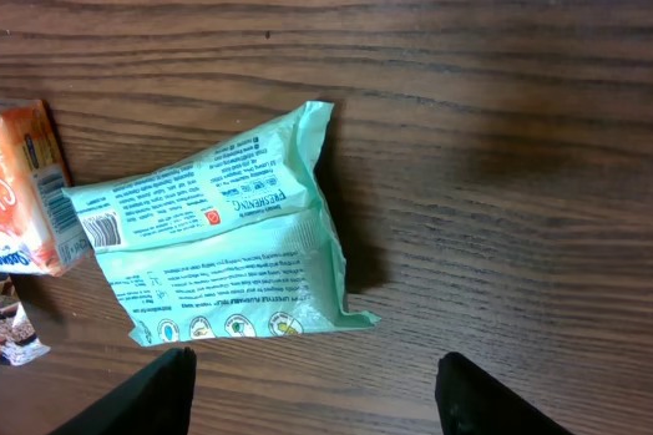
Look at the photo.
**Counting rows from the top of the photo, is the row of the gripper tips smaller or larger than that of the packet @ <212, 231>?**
larger

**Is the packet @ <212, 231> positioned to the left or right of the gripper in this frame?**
left

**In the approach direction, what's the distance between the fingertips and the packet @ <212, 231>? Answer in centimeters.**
5.6 cm

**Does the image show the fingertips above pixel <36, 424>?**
yes

